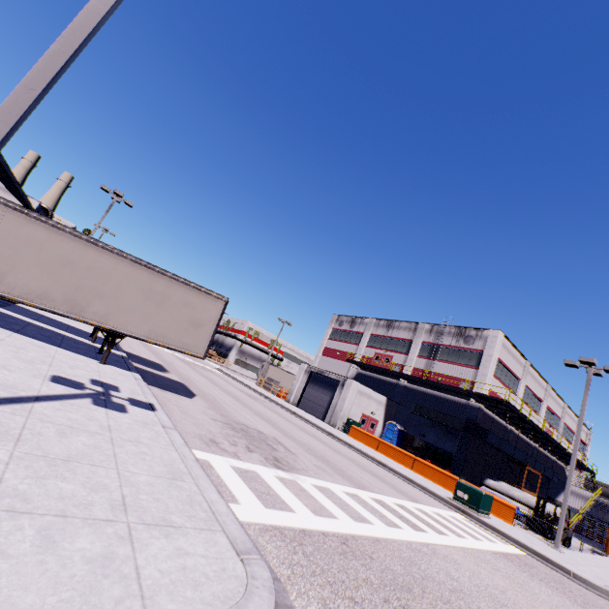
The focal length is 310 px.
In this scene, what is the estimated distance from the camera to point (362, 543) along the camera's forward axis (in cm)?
642

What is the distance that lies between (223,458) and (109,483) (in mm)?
4140

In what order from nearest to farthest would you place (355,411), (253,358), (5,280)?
(5,280)
(355,411)
(253,358)

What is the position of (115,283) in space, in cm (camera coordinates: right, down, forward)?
(-685, -75, 1122)

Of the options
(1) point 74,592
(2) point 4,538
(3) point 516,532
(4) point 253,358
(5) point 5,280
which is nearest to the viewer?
(1) point 74,592

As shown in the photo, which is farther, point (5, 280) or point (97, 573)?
point (5, 280)

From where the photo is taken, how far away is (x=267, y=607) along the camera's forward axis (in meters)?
3.06

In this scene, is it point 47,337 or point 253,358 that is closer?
point 47,337

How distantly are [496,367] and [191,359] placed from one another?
114 ft

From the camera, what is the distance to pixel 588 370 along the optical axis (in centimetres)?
1802

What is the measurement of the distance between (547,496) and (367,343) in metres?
30.1

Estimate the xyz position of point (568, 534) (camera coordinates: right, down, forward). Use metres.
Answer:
(16.86, 14.74, 19.70)

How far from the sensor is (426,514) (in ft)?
38.5

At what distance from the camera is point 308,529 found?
235 inches

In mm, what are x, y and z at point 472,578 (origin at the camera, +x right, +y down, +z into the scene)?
(3975, 6480, 7262)

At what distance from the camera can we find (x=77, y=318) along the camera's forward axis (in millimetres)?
10585

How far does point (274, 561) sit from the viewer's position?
14.5ft

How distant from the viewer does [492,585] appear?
24.2ft

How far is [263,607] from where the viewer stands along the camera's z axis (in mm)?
3035

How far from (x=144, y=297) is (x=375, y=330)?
114ft

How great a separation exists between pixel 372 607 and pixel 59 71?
8108mm

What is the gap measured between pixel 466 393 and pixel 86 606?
29797 mm
